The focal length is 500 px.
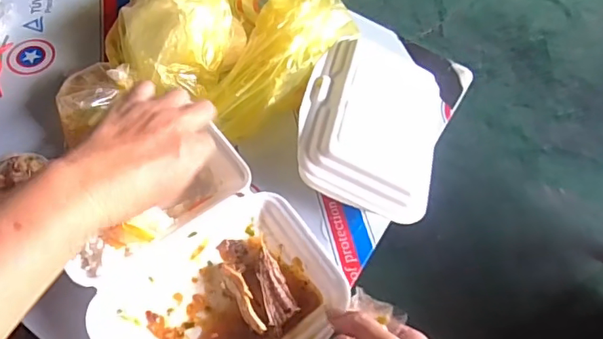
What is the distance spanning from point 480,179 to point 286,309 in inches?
37.34

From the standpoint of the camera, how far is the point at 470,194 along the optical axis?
4.006ft

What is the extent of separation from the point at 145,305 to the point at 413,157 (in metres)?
0.273

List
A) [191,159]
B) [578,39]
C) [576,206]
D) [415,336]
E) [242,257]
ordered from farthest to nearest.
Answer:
1. [578,39]
2. [576,206]
3. [242,257]
4. [415,336]
5. [191,159]

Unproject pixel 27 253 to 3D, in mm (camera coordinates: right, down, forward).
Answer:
(-147, 46, 255)

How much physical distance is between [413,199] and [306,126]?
0.111m

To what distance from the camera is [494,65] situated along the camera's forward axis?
4.891 ft

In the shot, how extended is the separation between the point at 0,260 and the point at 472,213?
1088 mm

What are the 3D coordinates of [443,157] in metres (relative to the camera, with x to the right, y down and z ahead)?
(0.320, -0.033, 1.246)

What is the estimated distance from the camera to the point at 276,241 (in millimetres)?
447

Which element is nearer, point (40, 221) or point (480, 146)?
point (40, 221)

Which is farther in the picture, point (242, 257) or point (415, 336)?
point (242, 257)

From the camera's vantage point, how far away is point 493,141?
1.374 metres

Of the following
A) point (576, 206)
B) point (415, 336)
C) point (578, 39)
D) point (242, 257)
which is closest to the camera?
point (415, 336)

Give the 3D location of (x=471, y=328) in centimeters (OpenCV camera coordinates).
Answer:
(32.9, 31.2, 112.1)

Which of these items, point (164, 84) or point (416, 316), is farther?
point (416, 316)

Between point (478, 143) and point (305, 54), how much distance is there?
94.3 cm

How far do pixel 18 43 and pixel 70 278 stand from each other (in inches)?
11.87

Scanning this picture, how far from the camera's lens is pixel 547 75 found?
1529 mm

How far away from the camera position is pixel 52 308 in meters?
0.382

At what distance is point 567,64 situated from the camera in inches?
61.62

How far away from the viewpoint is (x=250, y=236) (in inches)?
17.53

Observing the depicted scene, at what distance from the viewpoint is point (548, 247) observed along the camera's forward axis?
121.3cm
